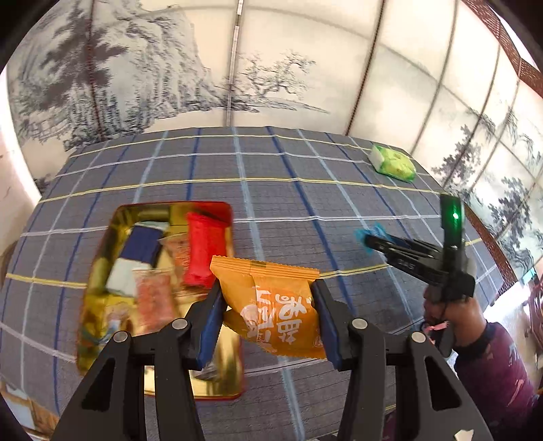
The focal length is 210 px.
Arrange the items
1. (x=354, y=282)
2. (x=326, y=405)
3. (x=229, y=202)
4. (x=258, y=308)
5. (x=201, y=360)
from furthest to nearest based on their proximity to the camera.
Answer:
1. (x=229, y=202)
2. (x=354, y=282)
3. (x=326, y=405)
4. (x=258, y=308)
5. (x=201, y=360)

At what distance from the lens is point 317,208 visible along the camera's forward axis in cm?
37.4

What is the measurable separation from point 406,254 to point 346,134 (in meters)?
0.754

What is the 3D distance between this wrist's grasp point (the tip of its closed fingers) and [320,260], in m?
0.183

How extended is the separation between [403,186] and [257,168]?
1.368ft

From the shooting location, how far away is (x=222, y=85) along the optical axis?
572mm

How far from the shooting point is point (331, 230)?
1.124 ft

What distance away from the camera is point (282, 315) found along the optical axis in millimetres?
93

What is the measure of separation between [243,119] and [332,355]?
30.70 inches

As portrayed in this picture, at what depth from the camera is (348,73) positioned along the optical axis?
58.1 cm

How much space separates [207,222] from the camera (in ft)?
0.915

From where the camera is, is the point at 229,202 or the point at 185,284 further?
the point at 229,202

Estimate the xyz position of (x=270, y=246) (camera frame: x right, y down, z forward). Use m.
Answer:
(0.000, 0.023, 0.303)

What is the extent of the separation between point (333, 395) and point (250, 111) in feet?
2.640

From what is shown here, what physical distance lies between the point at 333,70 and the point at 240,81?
0.338m

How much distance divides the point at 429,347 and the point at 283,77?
0.787 meters

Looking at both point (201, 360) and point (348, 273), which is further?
point (348, 273)

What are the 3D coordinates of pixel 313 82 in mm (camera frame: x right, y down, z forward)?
(159, -537, 610)

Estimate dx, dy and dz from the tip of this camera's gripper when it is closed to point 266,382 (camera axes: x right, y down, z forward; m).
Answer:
(-0.004, 0.128, 0.050)

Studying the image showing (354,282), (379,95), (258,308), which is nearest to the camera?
(258,308)

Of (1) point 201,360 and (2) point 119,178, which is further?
(2) point 119,178

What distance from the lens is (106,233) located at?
0.212 metres

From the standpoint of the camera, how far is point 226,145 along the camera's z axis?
488 millimetres

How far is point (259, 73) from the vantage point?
563 millimetres

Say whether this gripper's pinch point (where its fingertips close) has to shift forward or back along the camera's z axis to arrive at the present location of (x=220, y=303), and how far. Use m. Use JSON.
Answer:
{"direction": "back", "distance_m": 0.035}

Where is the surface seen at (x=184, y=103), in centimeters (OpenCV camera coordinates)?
(-29.6, -43.5, 57.8)

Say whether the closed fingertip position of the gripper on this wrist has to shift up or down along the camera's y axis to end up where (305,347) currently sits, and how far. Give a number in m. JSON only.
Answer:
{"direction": "down", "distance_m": 0.025}
